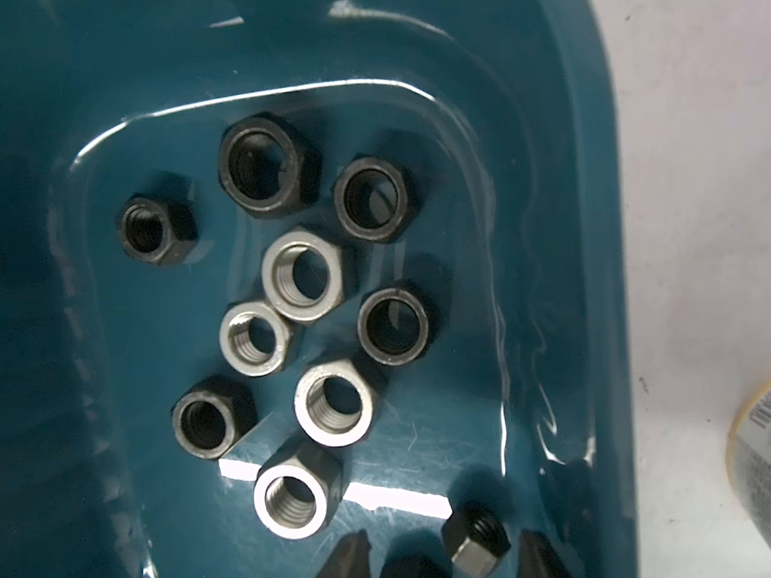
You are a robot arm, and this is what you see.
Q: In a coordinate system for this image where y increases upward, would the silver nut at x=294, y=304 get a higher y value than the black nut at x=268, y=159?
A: no
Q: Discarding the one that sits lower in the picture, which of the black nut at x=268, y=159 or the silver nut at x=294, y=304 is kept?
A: the black nut
